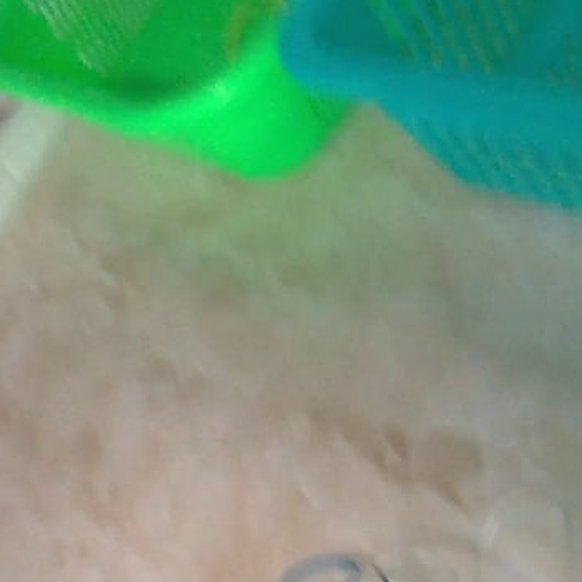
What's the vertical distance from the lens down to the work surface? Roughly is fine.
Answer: 10 in
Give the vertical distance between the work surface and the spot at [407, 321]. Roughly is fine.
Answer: 0 in
